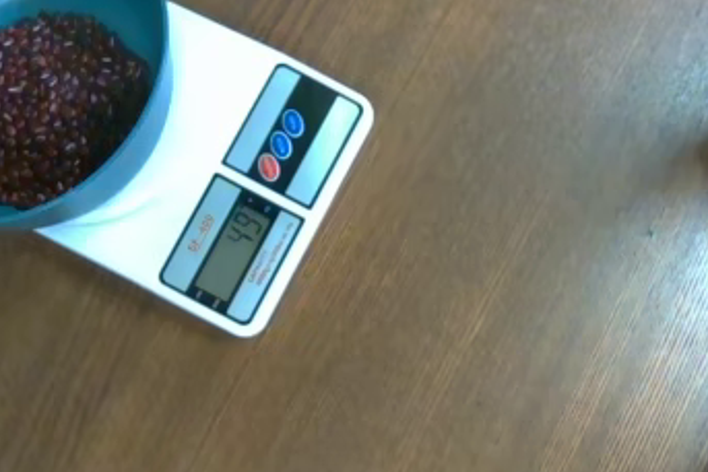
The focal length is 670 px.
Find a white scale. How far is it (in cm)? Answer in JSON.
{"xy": [223, 203], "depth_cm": 36.7}
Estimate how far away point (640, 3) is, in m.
0.398
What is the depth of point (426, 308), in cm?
37.7
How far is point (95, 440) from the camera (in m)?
0.373
